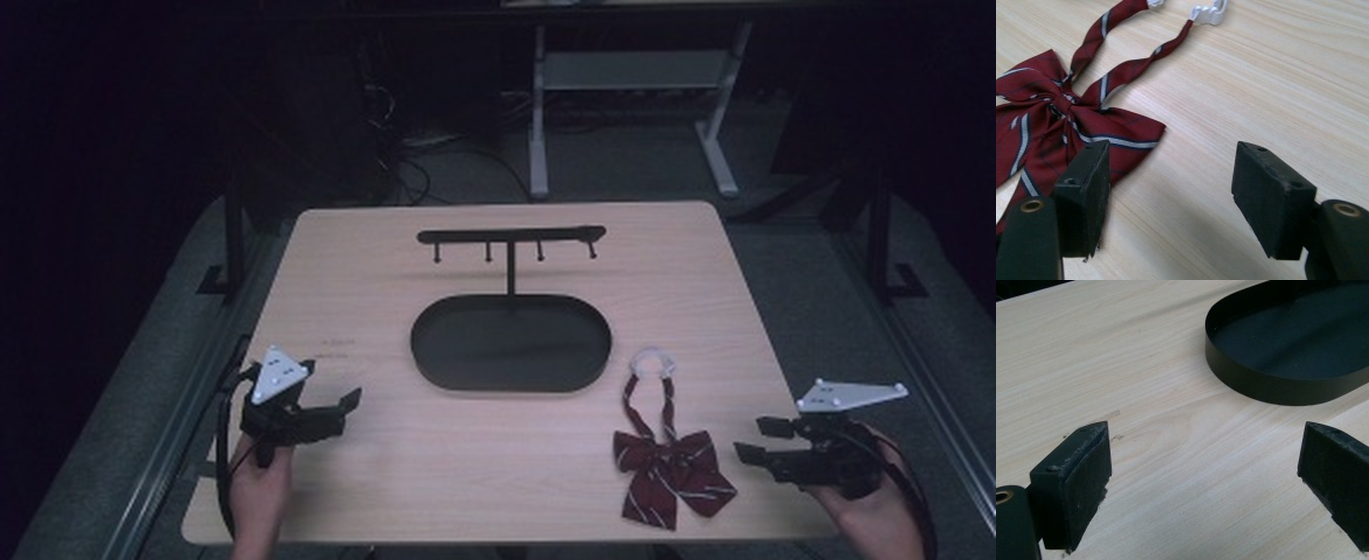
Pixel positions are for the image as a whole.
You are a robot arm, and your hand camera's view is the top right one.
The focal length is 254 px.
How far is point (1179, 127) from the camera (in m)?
0.167
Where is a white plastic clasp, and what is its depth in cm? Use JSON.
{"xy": [1209, 13], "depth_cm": 20.0}
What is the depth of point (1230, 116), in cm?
16.5
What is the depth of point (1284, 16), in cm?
19.4
